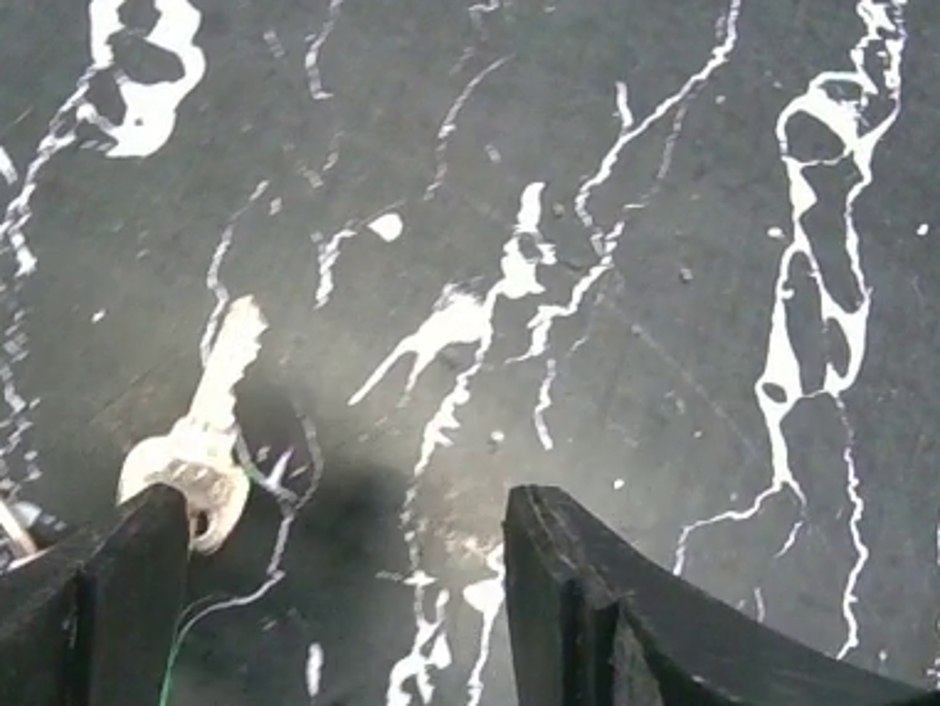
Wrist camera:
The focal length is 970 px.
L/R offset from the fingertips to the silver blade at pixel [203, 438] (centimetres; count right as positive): -3.1
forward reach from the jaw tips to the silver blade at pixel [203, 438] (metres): 0.039
